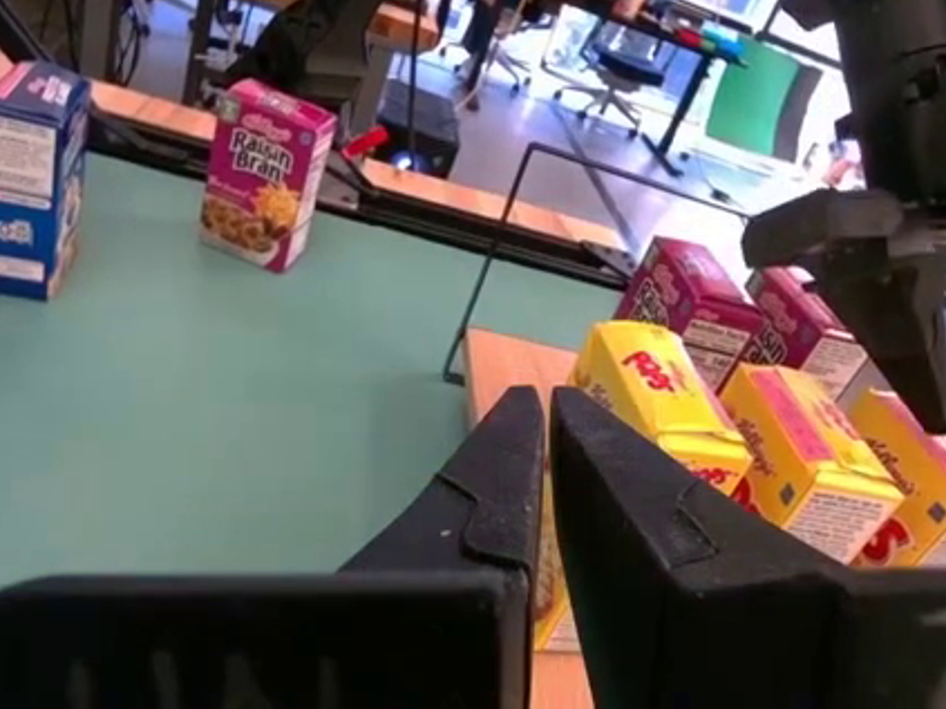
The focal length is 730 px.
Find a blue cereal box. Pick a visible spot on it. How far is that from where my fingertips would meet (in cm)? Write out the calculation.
Where the fingertips would meet: pixel (561, 426), depth: about 10.9 cm
Blue cereal box: pixel (30, 108), depth: about 38.4 cm
Forward = object depth - fingertip depth = 38.4 - 10.9 = 27.5 cm
Right of the fingertips: about -25.6 cm
Down from the fingertips: about -12.2 cm
Straight-line distance = sqrt(forward^2 + right^2 + down^2) = sqrt(27.5^2 + (-25.6)^2 + (-12.2)^2) = 39.5 cm
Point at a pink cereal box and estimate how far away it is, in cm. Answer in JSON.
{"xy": [685, 296], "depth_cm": 37.6}
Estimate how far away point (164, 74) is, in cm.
270.4
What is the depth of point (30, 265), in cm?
42.4
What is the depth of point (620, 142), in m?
4.352
